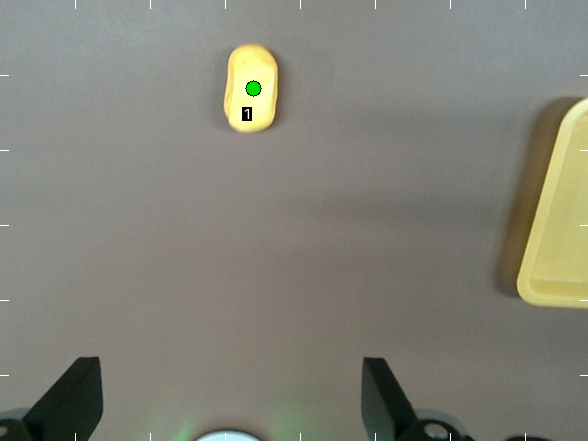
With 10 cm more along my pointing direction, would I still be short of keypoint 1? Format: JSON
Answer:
{"estimate": true}
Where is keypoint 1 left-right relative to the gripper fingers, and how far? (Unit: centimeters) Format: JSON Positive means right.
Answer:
{"right_cm": 0.3}
